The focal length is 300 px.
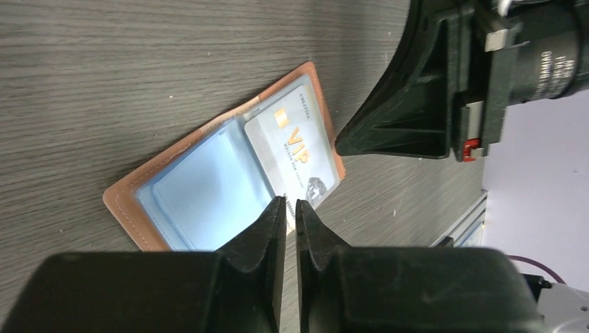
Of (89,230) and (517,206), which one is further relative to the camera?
(517,206)

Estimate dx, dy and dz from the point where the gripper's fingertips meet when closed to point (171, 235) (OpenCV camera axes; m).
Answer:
(-0.061, 0.017, 0.004)

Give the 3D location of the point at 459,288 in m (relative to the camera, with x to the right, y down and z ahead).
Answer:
(0.018, 0.013, 0.032)

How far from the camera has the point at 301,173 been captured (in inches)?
8.35

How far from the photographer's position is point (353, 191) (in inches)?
11.17

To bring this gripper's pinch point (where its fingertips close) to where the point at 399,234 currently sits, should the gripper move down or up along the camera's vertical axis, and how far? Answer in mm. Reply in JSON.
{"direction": "down", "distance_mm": 63}

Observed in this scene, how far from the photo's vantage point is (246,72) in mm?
183

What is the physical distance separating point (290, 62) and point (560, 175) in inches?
23.15

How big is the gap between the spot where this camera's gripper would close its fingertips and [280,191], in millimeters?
53

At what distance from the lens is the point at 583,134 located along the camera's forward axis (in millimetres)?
495

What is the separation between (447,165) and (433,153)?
0.902ft

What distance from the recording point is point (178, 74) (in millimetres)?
155

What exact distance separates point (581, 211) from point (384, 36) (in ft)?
1.752

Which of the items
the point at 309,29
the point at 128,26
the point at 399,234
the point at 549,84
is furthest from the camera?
the point at 399,234

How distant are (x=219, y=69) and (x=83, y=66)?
65 millimetres

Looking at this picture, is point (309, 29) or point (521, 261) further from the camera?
point (521, 261)

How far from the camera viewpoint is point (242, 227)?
0.607 ft

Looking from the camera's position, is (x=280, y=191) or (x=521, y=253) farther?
(x=521, y=253)

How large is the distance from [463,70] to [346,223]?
0.555 feet

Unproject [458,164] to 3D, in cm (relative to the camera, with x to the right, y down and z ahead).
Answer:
(26.3, -0.7, 47.7)

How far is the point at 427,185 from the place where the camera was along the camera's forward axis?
0.404 meters

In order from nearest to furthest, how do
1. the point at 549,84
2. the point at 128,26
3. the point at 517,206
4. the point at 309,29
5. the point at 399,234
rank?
the point at 128,26
the point at 549,84
the point at 309,29
the point at 399,234
the point at 517,206

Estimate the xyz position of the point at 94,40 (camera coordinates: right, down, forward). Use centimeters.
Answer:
(-8.6, -5.5, 12.8)

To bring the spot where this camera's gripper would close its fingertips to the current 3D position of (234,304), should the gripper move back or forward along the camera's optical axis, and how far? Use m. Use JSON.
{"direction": "back", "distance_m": 0.102}

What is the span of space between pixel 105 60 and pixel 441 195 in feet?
1.472

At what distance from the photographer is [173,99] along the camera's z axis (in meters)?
0.155

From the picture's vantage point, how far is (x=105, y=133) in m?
0.136
